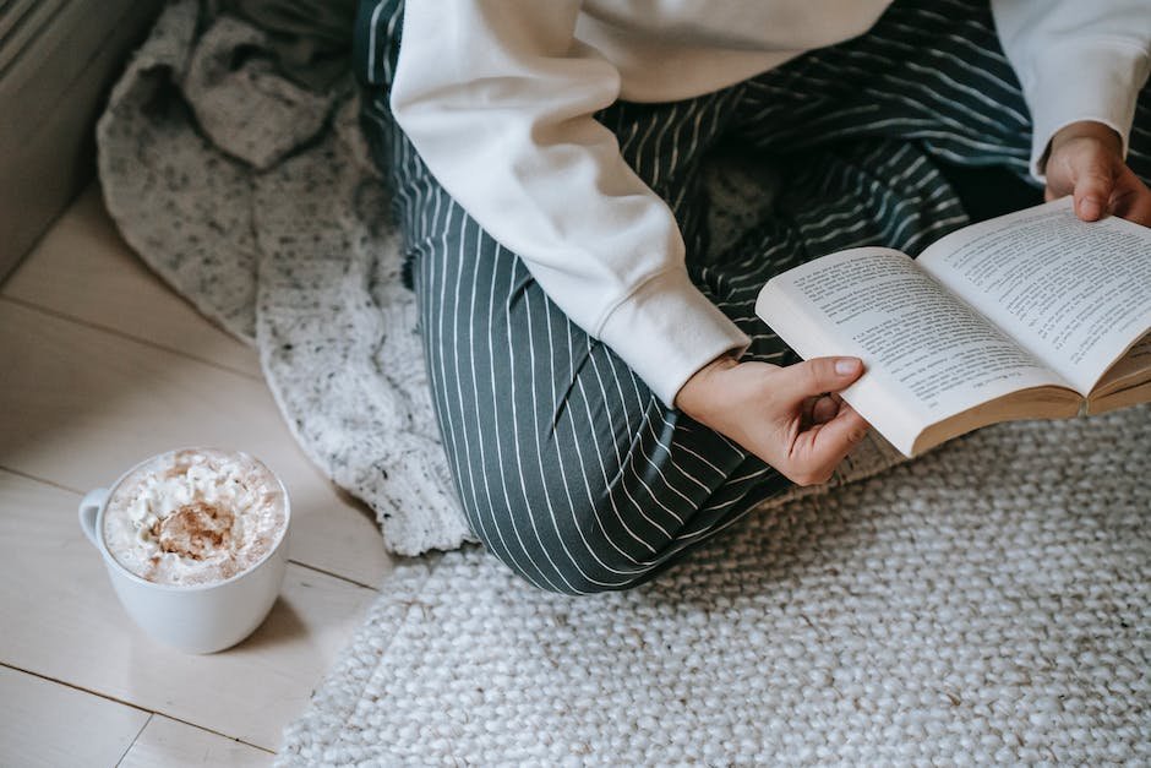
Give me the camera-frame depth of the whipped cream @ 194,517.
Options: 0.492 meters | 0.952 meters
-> 0.952 meters
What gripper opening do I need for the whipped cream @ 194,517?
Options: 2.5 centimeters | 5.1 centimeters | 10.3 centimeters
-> 10.3 centimeters
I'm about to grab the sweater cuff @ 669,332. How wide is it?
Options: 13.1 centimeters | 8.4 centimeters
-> 8.4 centimeters
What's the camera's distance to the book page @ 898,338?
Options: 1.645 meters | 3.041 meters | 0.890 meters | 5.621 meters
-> 0.890 meters
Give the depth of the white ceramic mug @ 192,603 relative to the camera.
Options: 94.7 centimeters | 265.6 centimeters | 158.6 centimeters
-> 94.7 centimeters
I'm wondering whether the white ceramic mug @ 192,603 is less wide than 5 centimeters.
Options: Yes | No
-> No
